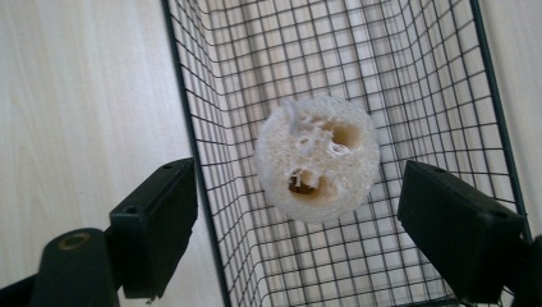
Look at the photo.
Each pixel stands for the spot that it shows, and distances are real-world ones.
Question: need distance the point at (37, 251) to the point at (409, 280)
Answer: 0.298 m

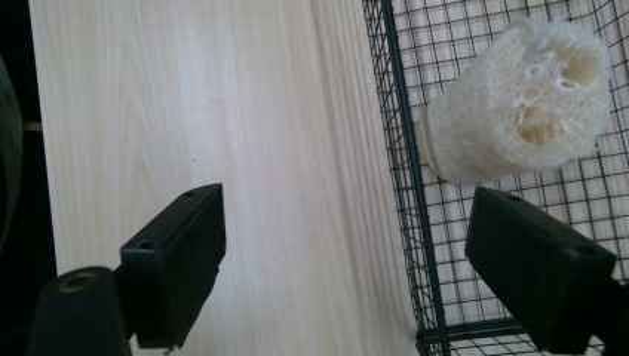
Question: need distance the point at (25, 325) to the point at (88, 39)
Answer: 0.281 m

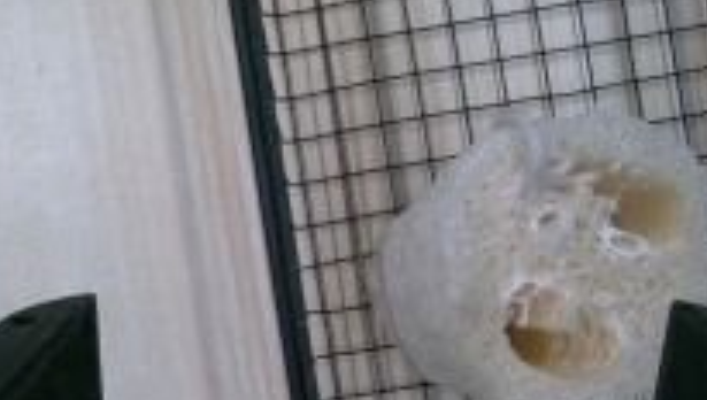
Question: need distance the point at (408, 315) to the point at (270, 384)
Answer: 0.071 m

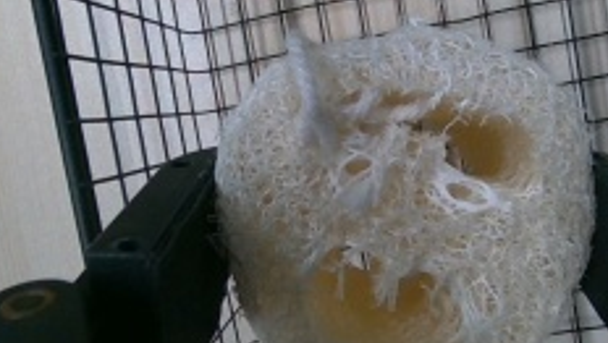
Question: need distance the point at (315, 221) to the point at (124, 255)
Answer: 0.023 m

